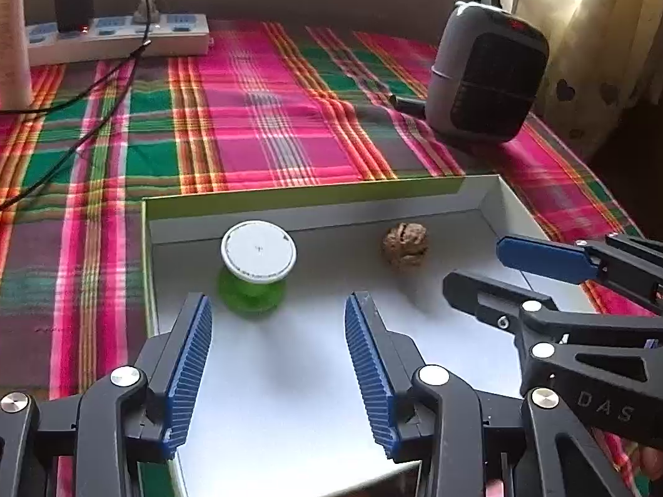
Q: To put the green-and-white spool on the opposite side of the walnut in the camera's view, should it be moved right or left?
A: right
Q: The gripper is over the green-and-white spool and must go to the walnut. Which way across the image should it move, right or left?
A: right
